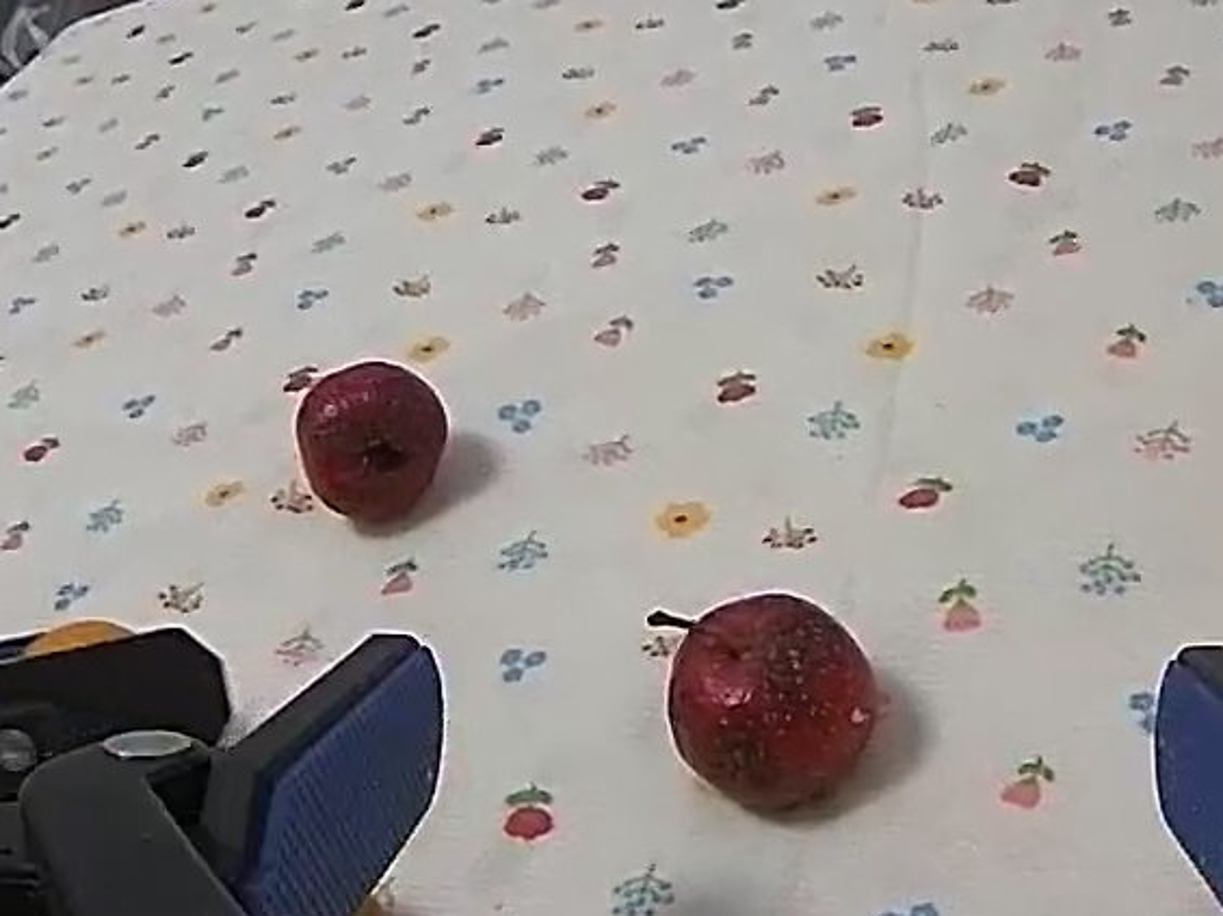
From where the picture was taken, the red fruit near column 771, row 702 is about 18 cm away.
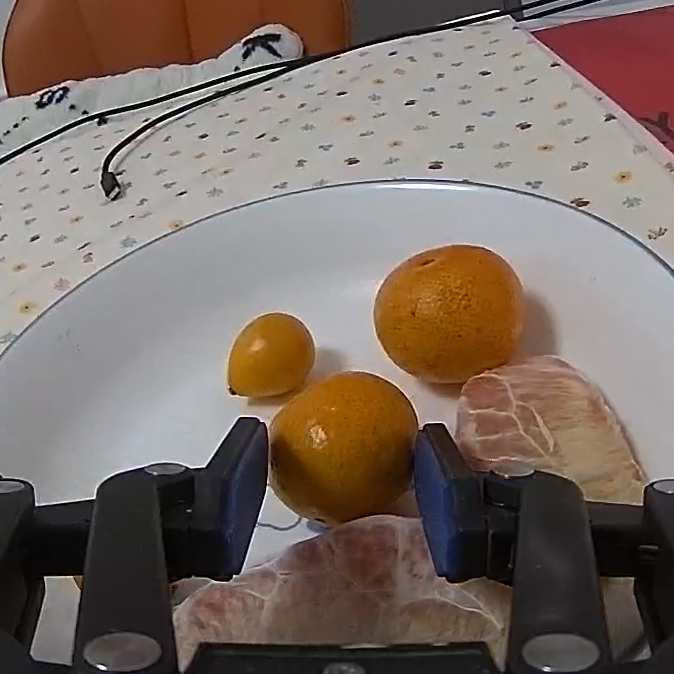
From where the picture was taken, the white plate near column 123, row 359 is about 24 cm away.
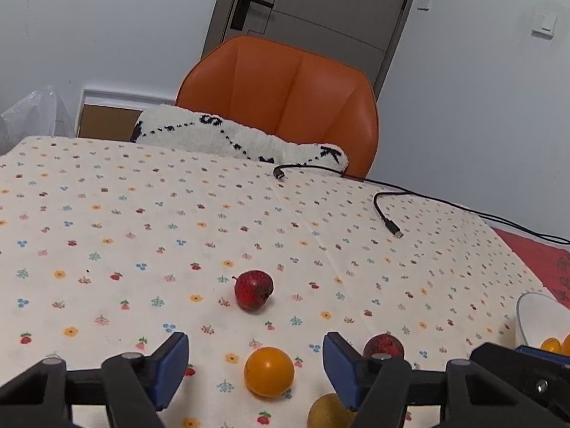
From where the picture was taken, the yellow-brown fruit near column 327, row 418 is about 15 cm away.
